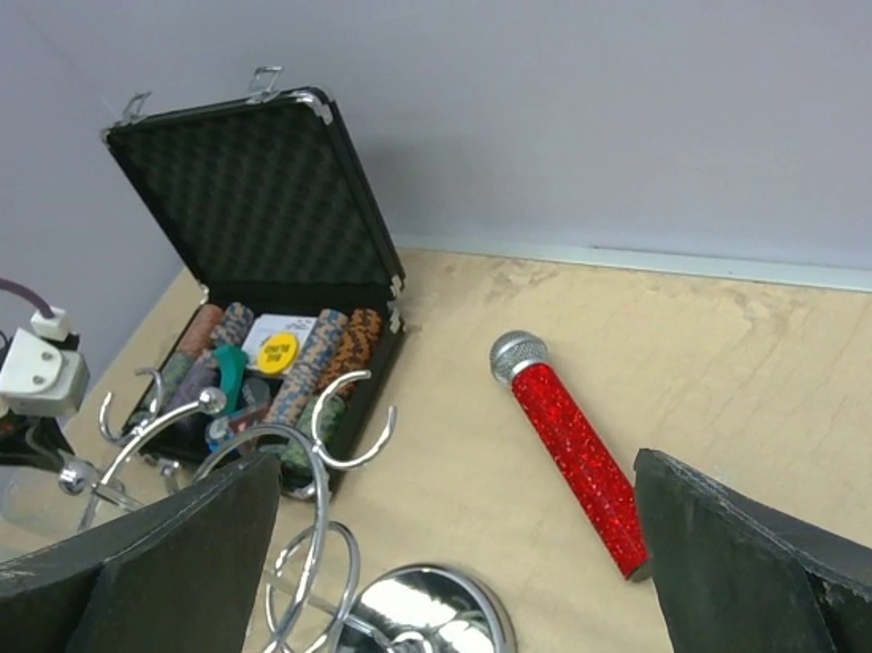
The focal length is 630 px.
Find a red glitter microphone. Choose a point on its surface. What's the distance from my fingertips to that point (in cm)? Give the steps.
Where the fingertips would meet: at (452, 465), depth ≈ 14.9 cm
Red glitter microphone: at (520, 368), depth ≈ 51.4 cm
Ahead = object depth − fingertip depth = 51.4 − 14.9 = 36.5 cm
Right of the fingertips ≈ 5.3 cm
Down from the fingertips ≈ -3.6 cm
Straight-line distance = √(ahead² + right² + down²) = √(36.5² + 5.3² + (-3.6)²) = 37.1 cm
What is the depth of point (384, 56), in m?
0.552
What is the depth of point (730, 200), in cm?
51.2
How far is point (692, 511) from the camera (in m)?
0.112
